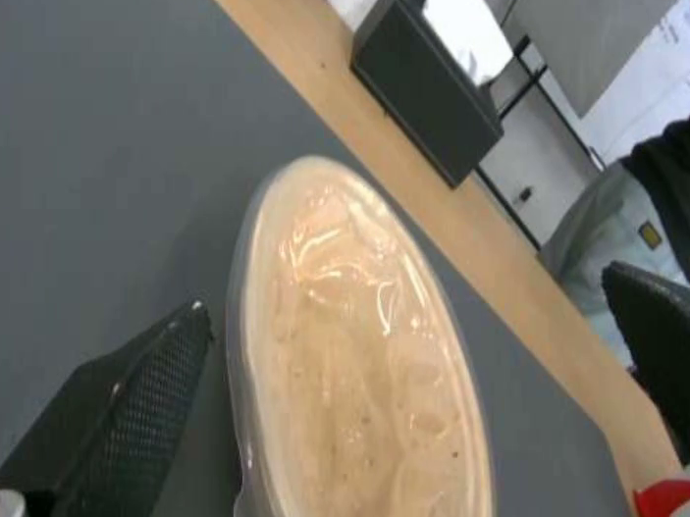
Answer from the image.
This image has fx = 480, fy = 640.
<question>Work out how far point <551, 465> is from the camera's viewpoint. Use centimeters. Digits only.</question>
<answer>46.2</answer>
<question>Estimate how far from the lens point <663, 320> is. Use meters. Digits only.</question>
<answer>0.096</answer>
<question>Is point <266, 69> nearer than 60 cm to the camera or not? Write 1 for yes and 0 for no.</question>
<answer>1</answer>
